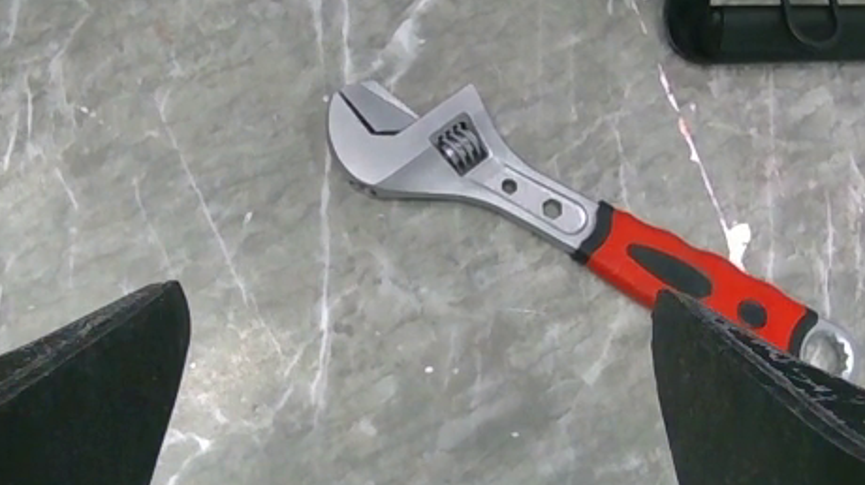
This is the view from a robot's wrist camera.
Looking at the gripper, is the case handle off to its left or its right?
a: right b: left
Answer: a
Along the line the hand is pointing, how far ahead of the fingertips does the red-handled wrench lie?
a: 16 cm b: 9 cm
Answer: a
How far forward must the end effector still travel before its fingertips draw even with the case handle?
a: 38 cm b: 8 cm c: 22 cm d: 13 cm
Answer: c
